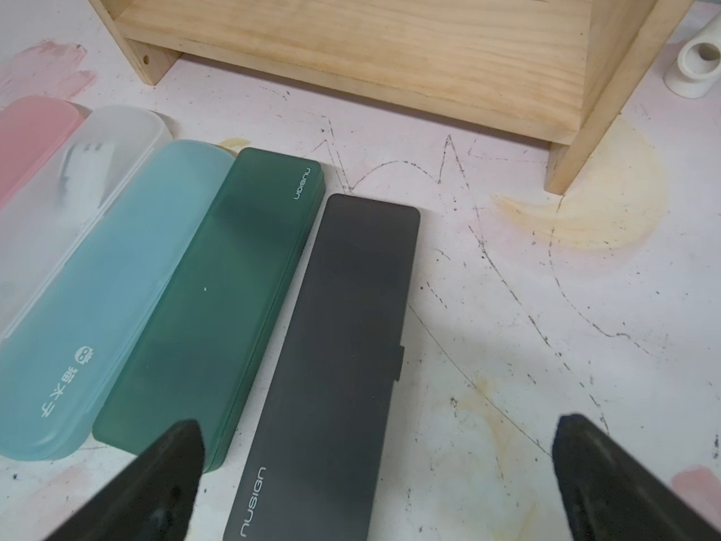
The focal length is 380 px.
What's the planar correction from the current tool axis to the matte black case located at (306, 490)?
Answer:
Left 3.5 cm / down 11.3 cm
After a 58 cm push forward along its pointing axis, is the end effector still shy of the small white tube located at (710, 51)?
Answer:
No
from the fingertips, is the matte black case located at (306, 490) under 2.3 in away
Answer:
No
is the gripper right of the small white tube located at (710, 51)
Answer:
No
